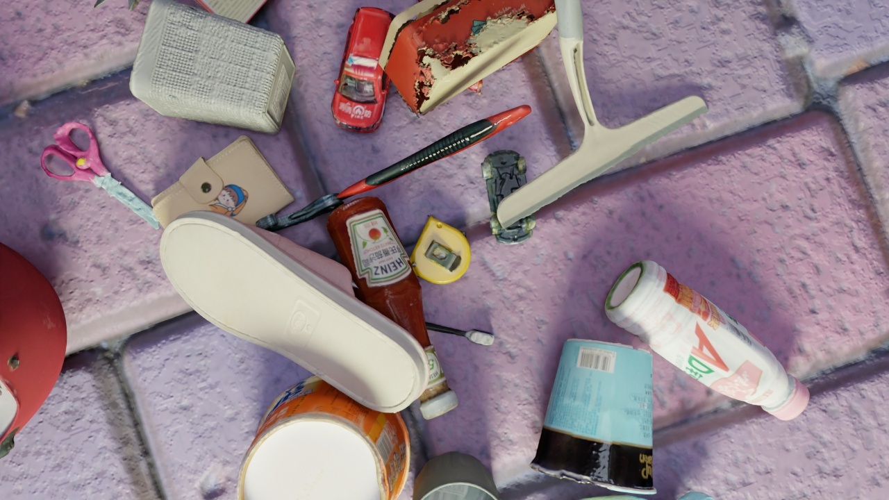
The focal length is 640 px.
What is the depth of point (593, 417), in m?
0.52
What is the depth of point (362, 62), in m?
0.59
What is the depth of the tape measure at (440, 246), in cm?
60.8
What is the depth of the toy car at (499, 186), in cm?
60.9
